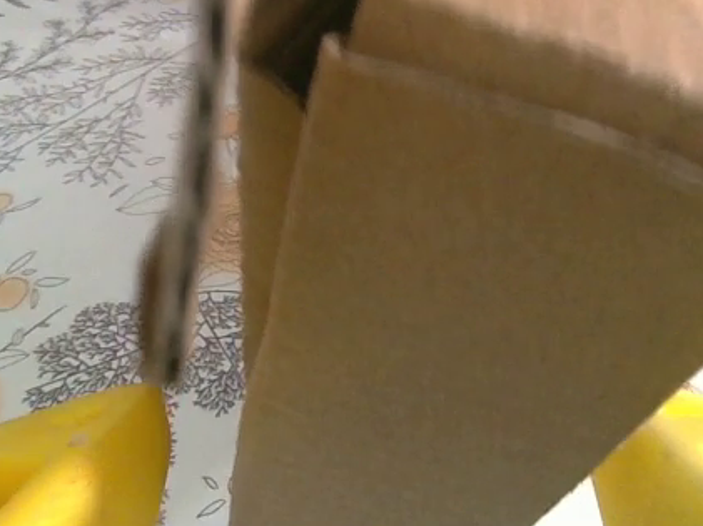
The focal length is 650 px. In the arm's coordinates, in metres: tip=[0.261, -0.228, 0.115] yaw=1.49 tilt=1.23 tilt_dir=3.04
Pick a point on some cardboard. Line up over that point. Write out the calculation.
Cardboard: pixel (543, 161)
Where the gripper would land: (377, 412)
Error right in the picture ≈ 0.010 m
Error up in the picture ≈ -0.008 m (measured parallel to the ground, though from here the point appears above the landing spot)
Picture right, in the arm's axes = (cos(yaw), sin(yaw)) = (cos(1.49), sin(1.49)) = (0.081, 0.997)
Picture up, in the arm's axes = (-sin(yaw), cos(yaw)) = (-0.997, 0.081)
Move = error right · picture right + error up · picture up = 0.010 · (0.081, 0.997) + (-0.008) · (-0.997, 0.081) = (0.009, 0.009) m
Target = tip + move = (0.261, -0.228) + (0.009, 0.009) = (0.270, -0.219) m
Length of the move = √(0.009² + 0.009²) = 0.013 m
Lined up already (within 0.02 m)? 0.013 < 0.02, so yes
